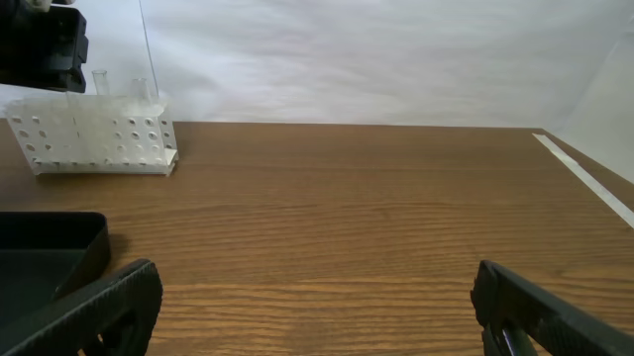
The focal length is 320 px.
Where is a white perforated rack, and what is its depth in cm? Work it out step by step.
Pixel: (84, 133)
Endpoints: (92, 95), (92, 172)
Apparent span = 172 - 95 = 77 px
Actual span: about 10.3 cm
Distance = focal length * actual span / apparent span = 320 * 10.3 / 77 = 42.8 cm
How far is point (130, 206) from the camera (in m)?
0.385
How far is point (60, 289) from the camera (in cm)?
23.0
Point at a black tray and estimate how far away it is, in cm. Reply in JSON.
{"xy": [53, 242], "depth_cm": 31.1}
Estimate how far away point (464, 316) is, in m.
0.285
